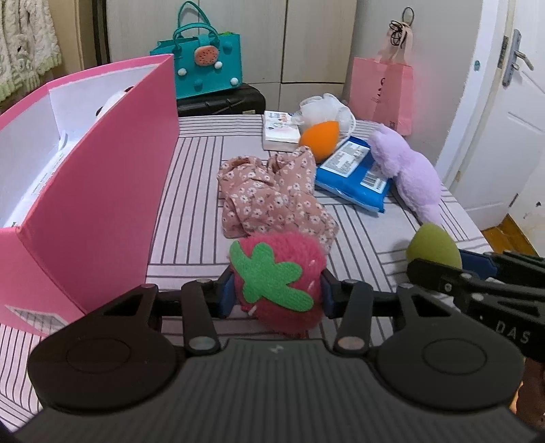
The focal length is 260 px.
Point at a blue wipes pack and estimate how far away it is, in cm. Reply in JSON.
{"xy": [351, 174], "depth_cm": 24.2}
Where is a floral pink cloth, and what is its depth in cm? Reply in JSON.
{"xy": [273, 201], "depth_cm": 16.5}
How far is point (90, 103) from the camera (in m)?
0.253
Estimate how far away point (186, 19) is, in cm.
69.7
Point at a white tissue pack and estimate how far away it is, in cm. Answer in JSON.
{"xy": [279, 131], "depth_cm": 29.2}
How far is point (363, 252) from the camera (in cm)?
19.4
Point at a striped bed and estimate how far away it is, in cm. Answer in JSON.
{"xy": [191, 204], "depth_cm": 21.9}
